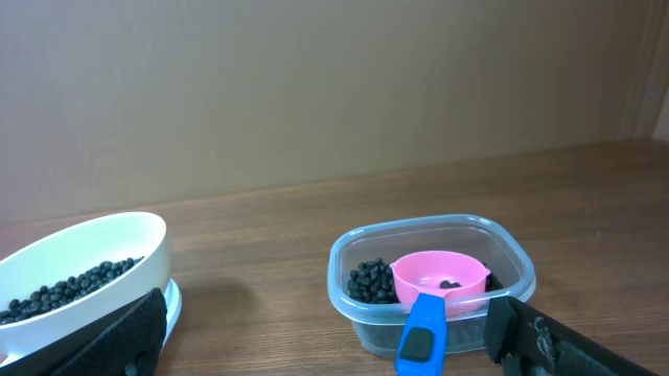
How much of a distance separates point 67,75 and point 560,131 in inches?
33.67

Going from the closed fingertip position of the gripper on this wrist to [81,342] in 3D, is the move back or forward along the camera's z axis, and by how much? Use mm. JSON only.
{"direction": "back", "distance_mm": 30}

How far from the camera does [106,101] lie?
0.58 m

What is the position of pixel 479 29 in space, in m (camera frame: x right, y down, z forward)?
(0.232, -0.247, 0.527)

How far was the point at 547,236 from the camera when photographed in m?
0.39

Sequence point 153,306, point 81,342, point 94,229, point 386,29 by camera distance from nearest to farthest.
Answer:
point 81,342 < point 153,306 < point 94,229 < point 386,29

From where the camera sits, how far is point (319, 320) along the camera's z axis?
335mm

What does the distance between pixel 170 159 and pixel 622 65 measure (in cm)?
79.0

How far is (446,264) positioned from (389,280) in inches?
2.11

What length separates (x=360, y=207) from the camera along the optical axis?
52.4cm

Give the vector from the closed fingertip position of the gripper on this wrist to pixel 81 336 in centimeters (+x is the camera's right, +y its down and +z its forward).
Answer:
(-4.9, -0.5, -2.8)

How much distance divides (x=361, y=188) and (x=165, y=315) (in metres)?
0.50

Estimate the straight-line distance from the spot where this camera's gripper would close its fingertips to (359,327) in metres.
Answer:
0.20

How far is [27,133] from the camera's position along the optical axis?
607mm

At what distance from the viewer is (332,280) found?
0.28m

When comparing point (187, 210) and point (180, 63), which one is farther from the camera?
point (187, 210)

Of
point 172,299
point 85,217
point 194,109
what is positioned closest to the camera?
point 172,299

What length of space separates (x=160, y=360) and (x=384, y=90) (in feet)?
1.58

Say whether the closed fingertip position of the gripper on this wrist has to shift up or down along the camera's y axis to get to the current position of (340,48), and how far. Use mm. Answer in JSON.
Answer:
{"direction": "up", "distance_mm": 257}

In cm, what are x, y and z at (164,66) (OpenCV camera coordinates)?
(-27.5, -20.0, 55.6)

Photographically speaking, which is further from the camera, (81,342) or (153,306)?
(153,306)

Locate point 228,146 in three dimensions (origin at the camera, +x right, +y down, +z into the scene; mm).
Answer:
(-186, -74, 616)

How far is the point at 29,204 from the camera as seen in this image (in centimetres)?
67.2

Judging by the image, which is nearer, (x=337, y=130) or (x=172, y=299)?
(x=172, y=299)

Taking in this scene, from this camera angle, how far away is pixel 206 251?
481 millimetres

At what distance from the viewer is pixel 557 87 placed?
1.846ft

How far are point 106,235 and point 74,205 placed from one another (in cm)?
38.3
